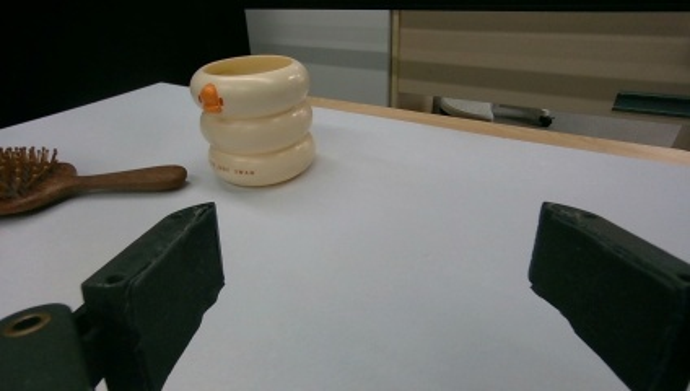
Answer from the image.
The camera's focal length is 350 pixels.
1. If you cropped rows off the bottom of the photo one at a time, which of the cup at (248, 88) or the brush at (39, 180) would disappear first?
the brush
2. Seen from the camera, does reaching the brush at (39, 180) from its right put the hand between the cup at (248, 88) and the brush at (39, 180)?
yes
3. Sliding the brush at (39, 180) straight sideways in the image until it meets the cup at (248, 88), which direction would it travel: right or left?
right
